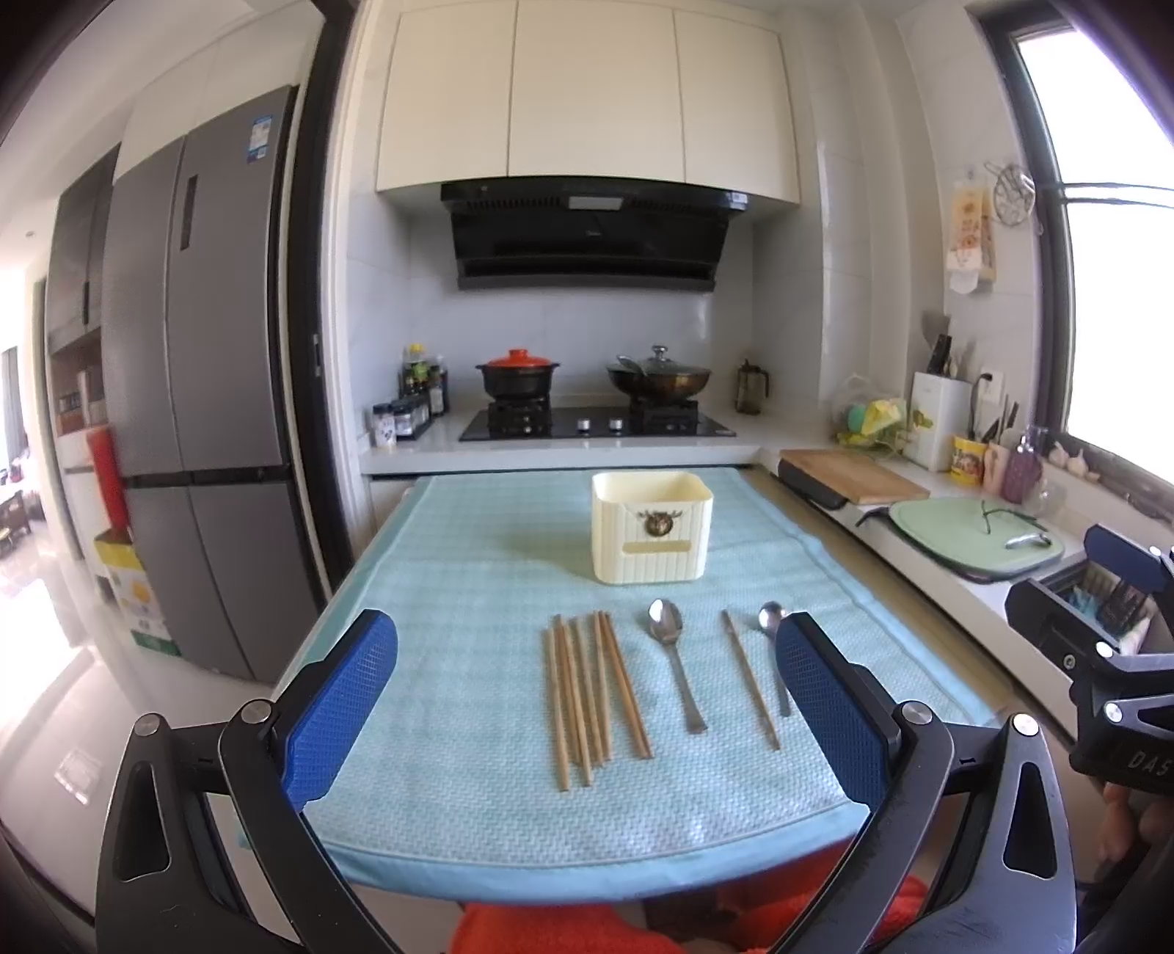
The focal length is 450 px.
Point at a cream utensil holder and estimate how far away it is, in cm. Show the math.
Location: (650, 518)
Endpoints: (592, 527), (709, 527)
Apparent span = 709 − 592 = 117 px
Physical span ≈ 15.8 cm
Distance = focal length × physical span ÷ apparent span = 450 × 15.8 ÷ 117 = 60.8 cm
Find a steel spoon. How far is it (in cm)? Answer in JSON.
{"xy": [666, 624], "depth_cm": 50.6}
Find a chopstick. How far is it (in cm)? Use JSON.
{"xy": [756, 693], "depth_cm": 40.6}
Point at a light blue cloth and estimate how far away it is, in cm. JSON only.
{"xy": [446, 800], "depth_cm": 29.0}
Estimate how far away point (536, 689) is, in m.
0.427
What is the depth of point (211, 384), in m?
0.857
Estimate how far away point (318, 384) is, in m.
0.881
